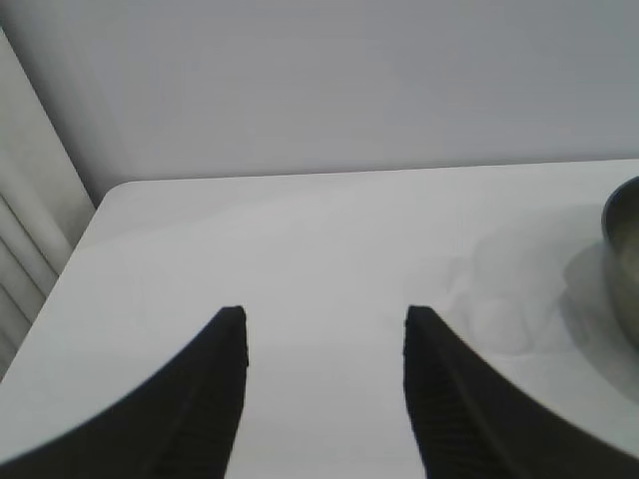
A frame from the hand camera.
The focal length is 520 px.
<question>What's the camera's distance to point [382, 430]?
[A] 1.044 m
[B] 0.213 m
[C] 0.361 m
[D] 0.614 m</question>
<answer>C</answer>
<question>Is point [589, 160] more than 0.4 m from where the picture was taken?
[A] No
[B] Yes</question>
<answer>B</answer>
<question>How much distance separates the camera from point [521, 402]?
[A] 0.082 m
[B] 0.057 m</question>
<answer>A</answer>
<question>Need depth of point [555, 436] from the camera.
[A] 0.072 m
[B] 0.050 m</question>
<answer>A</answer>
<question>Q: distance between point [521, 402] and point [432, 205]?
[A] 0.758 m
[B] 0.481 m</question>
<answer>B</answer>
<question>Let me check the distance from point [589, 160] to point [499, 119].
[A] 0.252 m
[B] 0.925 m
[C] 0.131 m
[D] 0.482 m</question>
<answer>C</answer>
